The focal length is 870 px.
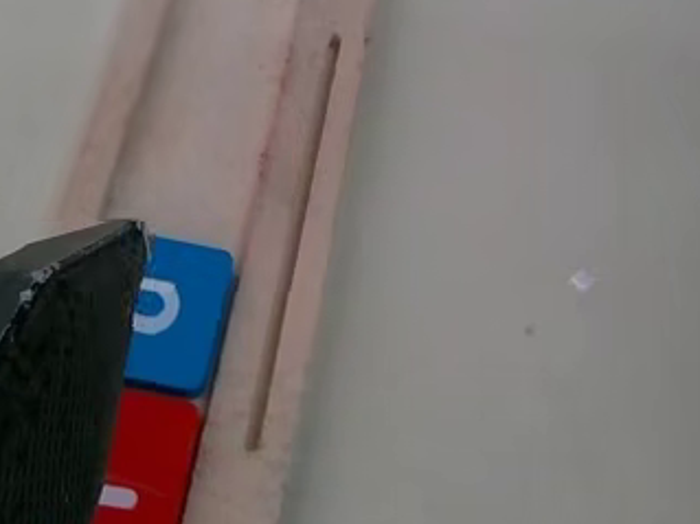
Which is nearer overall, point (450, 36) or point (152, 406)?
point (152, 406)

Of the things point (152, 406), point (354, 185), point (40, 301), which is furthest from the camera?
point (354, 185)

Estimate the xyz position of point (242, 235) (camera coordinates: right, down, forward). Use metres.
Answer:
(-0.024, -0.006, 0.193)

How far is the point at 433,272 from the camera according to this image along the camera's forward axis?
20.0cm

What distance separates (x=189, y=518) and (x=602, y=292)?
10.5 centimetres

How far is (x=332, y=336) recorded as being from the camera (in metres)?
0.190

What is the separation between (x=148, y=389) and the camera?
179 mm

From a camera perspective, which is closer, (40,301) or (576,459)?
(40,301)

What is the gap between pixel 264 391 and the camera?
0.182 metres

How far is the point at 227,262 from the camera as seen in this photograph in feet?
0.611

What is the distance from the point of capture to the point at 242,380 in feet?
0.597

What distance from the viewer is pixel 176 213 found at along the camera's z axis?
0.193 m

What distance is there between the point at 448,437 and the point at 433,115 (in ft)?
0.260

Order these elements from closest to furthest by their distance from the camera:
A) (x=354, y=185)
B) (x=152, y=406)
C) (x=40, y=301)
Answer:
(x=40, y=301) → (x=152, y=406) → (x=354, y=185)

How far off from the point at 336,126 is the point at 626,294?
0.080 meters

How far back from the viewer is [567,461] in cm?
18.9

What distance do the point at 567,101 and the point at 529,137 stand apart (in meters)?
0.016

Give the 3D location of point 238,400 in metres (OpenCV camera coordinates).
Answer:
(-0.023, 0.028, 0.180)

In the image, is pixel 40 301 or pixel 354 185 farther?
pixel 354 185

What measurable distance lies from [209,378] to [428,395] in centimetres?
4.7

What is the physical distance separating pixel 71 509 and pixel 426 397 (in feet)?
0.381

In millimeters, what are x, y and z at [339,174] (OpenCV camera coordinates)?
(-2, -21, 202)

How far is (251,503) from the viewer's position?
0.571ft
